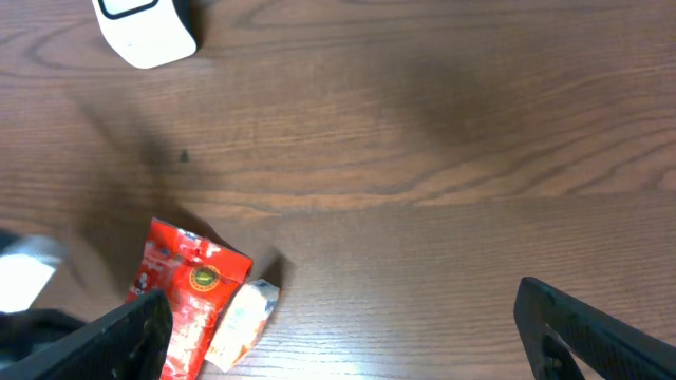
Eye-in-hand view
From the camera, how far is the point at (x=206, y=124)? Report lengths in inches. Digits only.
15.9

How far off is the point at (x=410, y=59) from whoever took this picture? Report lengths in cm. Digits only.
38.0

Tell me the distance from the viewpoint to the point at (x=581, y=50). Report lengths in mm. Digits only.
354

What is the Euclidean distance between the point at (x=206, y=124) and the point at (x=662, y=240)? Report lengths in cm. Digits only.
47.6

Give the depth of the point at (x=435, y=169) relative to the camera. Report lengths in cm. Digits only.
35.2

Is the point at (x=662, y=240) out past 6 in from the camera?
yep

